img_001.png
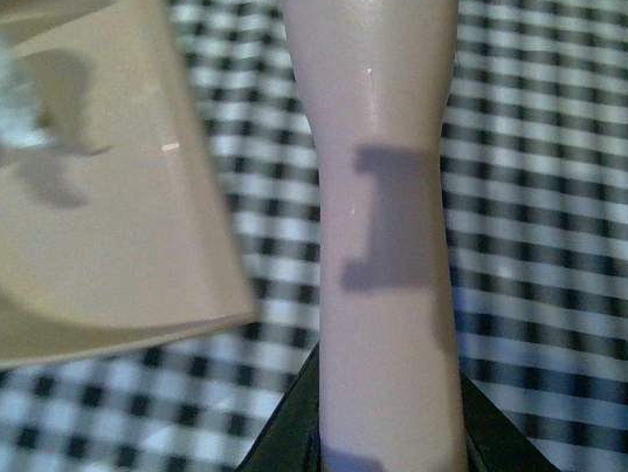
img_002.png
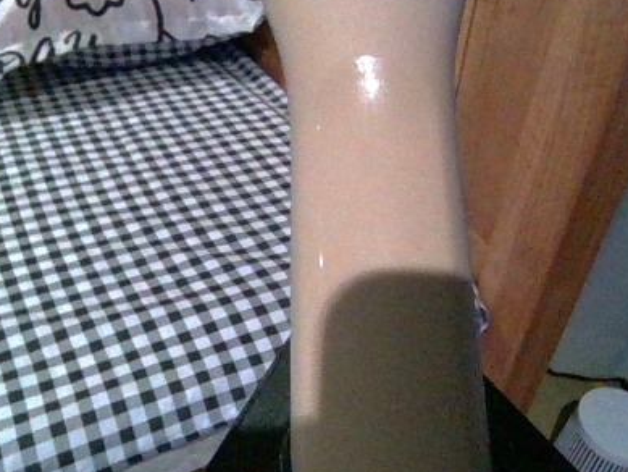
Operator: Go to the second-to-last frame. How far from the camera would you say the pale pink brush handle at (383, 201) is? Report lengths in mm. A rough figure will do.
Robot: About 81 mm.
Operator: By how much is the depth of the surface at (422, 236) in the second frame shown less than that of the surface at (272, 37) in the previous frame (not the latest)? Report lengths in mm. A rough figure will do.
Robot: 192 mm.
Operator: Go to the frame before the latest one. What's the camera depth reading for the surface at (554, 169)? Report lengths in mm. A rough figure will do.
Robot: About 240 mm.
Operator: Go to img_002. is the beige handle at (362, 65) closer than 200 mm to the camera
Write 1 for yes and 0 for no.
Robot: 1
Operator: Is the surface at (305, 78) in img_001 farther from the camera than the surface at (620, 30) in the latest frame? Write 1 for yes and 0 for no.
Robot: 0
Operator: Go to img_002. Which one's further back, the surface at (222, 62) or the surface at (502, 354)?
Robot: The surface at (222, 62).
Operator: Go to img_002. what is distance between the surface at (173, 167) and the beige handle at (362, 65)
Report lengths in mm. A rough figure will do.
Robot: About 622 mm.
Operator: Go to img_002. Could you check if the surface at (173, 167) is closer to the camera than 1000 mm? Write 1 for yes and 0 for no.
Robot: 1
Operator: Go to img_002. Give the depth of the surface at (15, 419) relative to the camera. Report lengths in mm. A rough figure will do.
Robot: About 445 mm.
